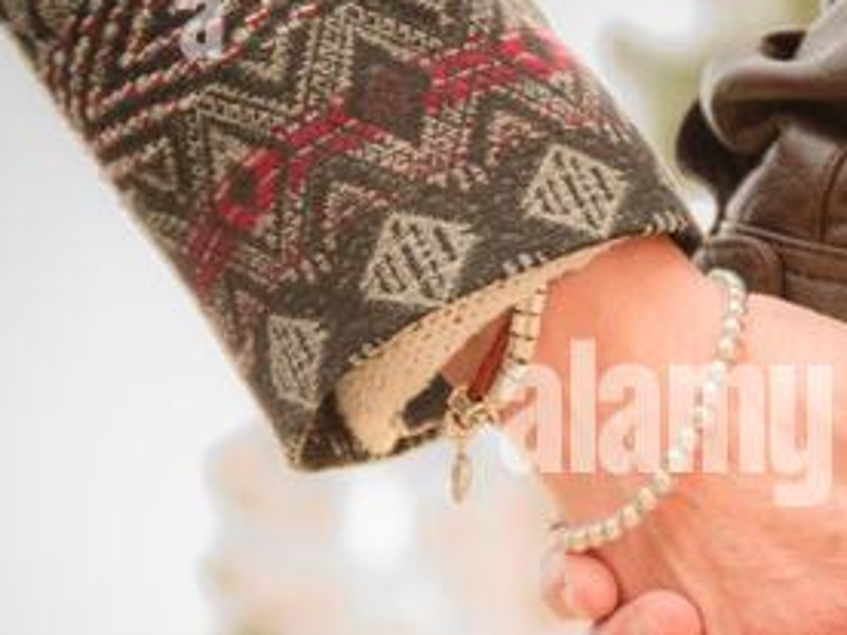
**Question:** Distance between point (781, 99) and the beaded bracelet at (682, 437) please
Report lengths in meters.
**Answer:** 0.084 m.

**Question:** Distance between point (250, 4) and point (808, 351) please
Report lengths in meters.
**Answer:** 0.128 m.

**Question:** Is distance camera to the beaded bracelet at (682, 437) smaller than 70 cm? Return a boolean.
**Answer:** True

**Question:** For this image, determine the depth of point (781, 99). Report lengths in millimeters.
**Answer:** 551 mm.

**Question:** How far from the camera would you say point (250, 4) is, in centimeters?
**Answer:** 46.4 cm.

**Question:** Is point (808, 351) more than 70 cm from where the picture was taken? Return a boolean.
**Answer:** False

